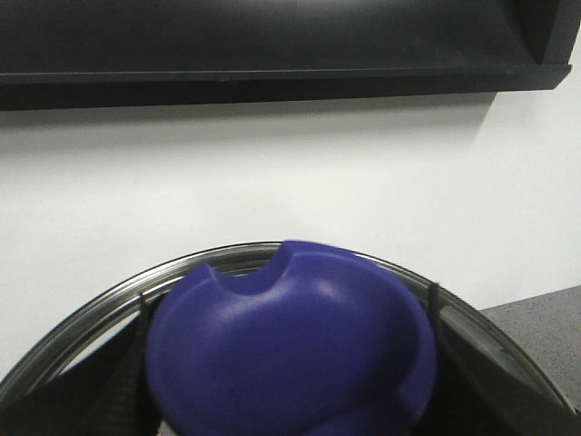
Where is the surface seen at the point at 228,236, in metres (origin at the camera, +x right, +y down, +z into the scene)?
(-0.061, 0.037, 0.428)

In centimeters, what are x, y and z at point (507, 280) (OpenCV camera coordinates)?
(28.4, 10.8, 59.0)

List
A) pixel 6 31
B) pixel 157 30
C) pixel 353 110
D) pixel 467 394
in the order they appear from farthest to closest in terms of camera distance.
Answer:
1. pixel 353 110
2. pixel 157 30
3. pixel 6 31
4. pixel 467 394

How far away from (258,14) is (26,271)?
0.910 feet

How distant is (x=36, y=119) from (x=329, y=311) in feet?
1.05

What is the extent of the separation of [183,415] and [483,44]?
0.42 m

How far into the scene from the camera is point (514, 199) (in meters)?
0.54

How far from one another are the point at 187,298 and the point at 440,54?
36.6cm

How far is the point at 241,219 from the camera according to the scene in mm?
426

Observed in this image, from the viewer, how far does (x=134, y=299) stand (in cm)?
16.7

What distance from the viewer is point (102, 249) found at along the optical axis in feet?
1.27

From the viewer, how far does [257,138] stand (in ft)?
1.32

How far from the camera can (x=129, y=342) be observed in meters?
0.08

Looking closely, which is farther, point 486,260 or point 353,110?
point 486,260

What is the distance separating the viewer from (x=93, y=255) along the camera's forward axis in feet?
1.26

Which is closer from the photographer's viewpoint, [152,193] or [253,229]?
[152,193]

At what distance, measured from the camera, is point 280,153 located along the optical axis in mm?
416

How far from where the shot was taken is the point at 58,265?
0.38 m

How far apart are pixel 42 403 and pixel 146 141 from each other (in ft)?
1.07

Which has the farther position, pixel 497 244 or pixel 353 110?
pixel 497 244

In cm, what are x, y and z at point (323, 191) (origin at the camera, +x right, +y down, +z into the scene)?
(3.3, -0.7, 44.7)

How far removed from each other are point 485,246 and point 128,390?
1.806 ft

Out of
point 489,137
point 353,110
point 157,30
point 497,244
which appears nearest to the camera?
point 157,30
